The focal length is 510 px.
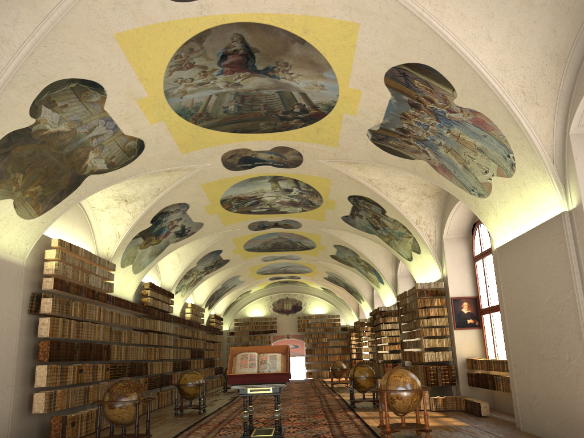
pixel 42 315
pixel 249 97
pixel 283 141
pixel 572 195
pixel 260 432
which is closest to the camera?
pixel 572 195

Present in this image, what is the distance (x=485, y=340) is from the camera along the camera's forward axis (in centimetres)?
1527

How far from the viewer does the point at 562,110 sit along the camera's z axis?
8.69 metres

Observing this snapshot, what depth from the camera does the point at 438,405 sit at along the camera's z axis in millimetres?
14742

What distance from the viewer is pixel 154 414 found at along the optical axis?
56.0 ft

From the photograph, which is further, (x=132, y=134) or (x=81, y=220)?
(x=81, y=220)

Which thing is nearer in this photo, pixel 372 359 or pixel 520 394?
pixel 520 394

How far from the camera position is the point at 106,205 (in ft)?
51.4

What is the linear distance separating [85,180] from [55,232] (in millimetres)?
2263

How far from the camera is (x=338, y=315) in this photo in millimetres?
40285

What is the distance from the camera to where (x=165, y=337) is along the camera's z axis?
2206 centimetres

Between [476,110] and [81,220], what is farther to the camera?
[81,220]

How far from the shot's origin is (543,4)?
7573mm

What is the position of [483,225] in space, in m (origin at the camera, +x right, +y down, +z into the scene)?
(5.73, -0.11, 15.15)

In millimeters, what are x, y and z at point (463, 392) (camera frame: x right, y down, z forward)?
(5147, 4895, 15135)

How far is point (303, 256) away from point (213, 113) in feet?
60.2

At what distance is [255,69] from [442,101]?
151 inches

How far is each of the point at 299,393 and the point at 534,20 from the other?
1984cm

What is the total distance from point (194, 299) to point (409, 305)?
17.6 metres

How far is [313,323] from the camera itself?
40173 mm

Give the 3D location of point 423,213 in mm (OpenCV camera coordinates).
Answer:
(4197, -514, 16143)

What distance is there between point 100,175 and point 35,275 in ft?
9.69

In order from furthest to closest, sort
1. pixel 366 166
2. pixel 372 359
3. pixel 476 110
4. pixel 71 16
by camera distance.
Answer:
pixel 372 359 > pixel 366 166 > pixel 476 110 > pixel 71 16
